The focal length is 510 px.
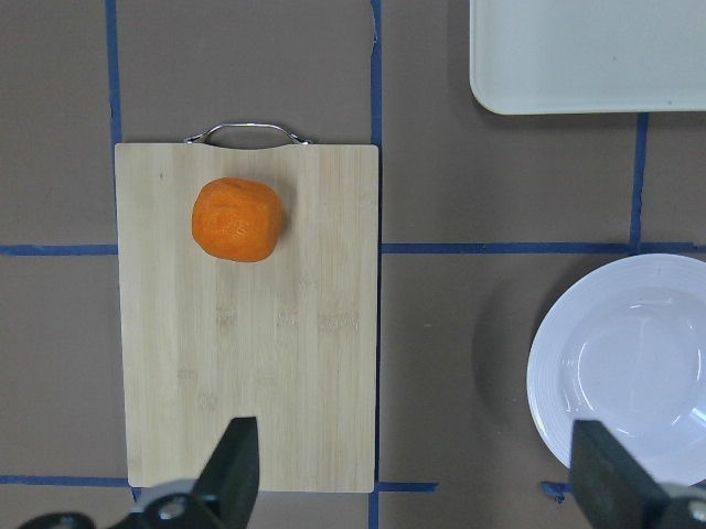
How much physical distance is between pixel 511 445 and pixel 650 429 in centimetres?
13.1

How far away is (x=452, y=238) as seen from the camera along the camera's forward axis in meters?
0.484

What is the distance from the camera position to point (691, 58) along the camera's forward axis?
45.6cm

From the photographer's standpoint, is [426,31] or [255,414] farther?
[255,414]

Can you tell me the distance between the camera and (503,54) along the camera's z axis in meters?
0.461

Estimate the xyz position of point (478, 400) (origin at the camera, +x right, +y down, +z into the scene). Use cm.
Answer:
(12.0, 13.2, 50.3)

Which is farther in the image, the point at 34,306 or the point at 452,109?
the point at 34,306

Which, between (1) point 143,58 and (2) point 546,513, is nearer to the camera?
(1) point 143,58

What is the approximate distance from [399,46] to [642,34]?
0.216 m

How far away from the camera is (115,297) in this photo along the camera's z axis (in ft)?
1.643

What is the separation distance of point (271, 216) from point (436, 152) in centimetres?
16.5

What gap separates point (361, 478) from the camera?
1.658 feet

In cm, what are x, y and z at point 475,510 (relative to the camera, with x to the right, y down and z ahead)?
(12.1, 24.7, 51.7)

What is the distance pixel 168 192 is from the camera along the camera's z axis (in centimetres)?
47.8

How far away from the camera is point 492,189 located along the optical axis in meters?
0.477

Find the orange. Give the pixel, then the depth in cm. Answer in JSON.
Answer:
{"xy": [238, 218], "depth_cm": 41.2}

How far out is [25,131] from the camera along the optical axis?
0.484 metres

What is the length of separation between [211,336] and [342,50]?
295 millimetres
